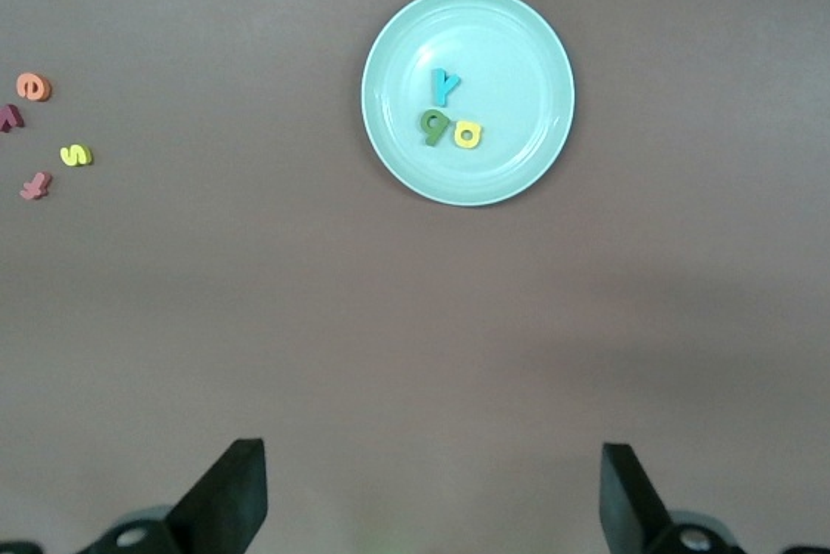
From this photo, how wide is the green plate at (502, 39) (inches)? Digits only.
7.9
